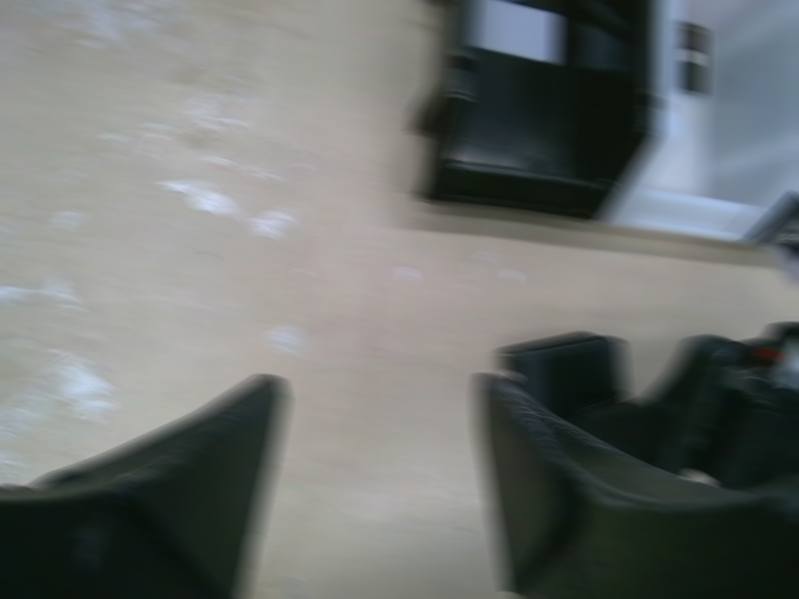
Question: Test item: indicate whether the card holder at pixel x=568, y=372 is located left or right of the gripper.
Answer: right

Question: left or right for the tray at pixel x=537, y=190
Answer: right

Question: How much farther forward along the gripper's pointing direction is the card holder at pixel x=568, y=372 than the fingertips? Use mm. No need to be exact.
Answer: 95 mm

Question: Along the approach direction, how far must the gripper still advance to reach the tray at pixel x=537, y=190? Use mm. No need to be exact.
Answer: 161 mm

